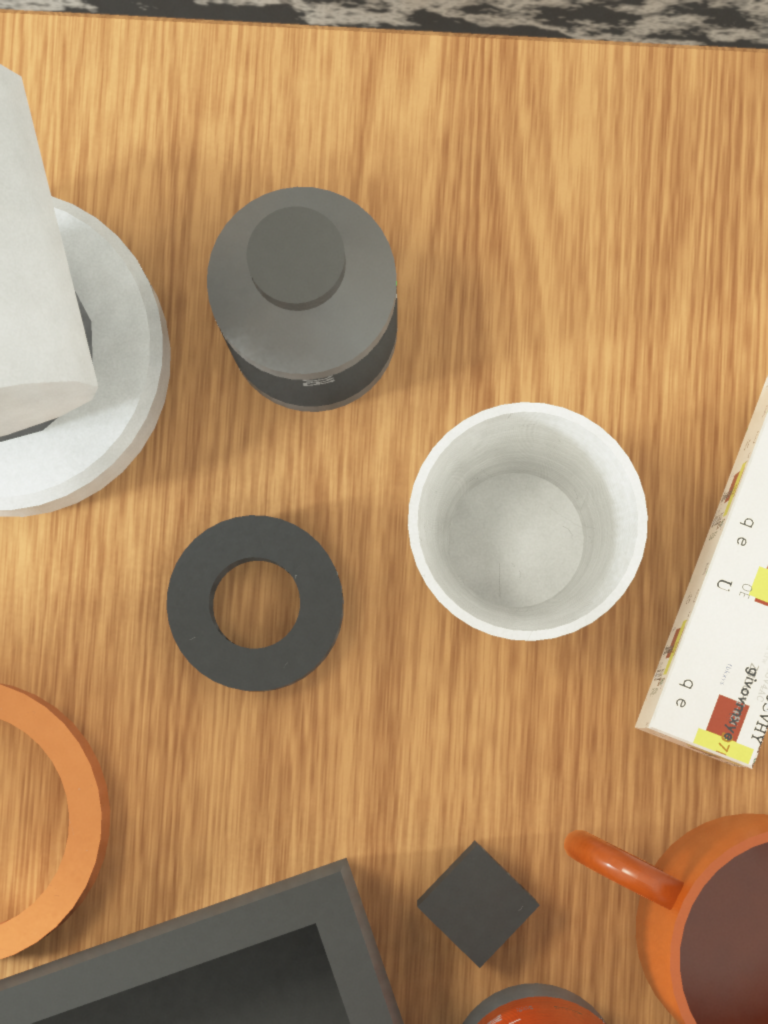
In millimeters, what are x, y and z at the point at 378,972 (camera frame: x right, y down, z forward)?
(-2, 151, 763)

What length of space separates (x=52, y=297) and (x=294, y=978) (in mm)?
288

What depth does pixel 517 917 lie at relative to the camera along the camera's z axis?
0.79 metres

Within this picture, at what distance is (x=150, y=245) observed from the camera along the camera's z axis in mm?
842

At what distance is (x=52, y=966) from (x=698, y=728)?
232 mm

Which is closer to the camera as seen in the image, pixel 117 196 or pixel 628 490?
pixel 628 490

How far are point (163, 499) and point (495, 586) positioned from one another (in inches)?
4.85

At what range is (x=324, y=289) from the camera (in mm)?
705

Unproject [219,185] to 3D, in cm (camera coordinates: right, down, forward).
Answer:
(-6.0, -11.9, 84.4)

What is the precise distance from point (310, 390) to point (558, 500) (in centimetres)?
10.6

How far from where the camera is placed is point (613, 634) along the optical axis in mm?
828

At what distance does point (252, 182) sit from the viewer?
2.768 ft

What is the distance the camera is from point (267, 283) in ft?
2.31

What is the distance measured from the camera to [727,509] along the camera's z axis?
794 mm

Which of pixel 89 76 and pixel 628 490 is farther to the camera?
pixel 89 76

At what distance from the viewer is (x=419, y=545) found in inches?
29.44

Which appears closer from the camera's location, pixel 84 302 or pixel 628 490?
pixel 628 490
